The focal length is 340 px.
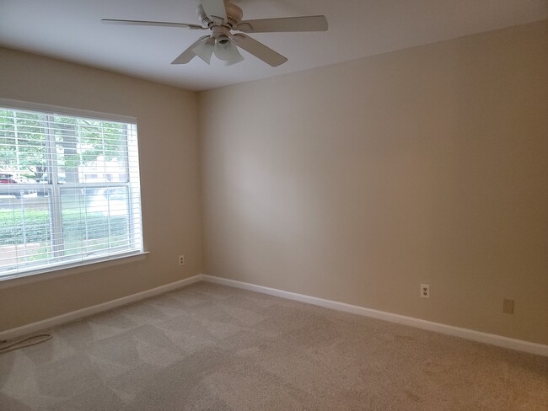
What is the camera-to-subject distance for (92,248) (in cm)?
340

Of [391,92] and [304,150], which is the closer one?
[391,92]

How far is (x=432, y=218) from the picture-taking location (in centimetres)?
286

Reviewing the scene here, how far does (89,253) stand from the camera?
133 inches

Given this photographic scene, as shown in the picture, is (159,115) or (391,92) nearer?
(391,92)

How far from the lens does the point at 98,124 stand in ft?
11.2

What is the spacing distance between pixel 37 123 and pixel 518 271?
413 cm

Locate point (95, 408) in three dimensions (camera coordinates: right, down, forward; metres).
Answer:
(-1.04, 1.18, 1.97)

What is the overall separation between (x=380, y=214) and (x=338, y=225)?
0.44 m

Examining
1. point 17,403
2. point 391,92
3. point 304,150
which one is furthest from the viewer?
point 304,150

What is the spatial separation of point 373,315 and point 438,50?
7.79ft

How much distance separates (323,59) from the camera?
3129 mm

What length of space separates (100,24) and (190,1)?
751 millimetres

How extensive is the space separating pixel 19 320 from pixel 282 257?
8.10 ft

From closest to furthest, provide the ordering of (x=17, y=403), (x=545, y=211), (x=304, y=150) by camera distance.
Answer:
(x=17, y=403) < (x=545, y=211) < (x=304, y=150)

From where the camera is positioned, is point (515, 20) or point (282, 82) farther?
point (282, 82)

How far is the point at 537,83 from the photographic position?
7.88 feet

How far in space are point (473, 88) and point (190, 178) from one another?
3170mm

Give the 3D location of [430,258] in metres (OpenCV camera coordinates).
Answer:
(1.34, 0.46, 2.89)

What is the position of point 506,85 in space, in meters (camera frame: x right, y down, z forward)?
(1.72, -0.89, 2.51)

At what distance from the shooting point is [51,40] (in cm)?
260

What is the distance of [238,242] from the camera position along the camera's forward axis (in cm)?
415

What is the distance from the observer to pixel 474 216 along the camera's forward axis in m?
2.68
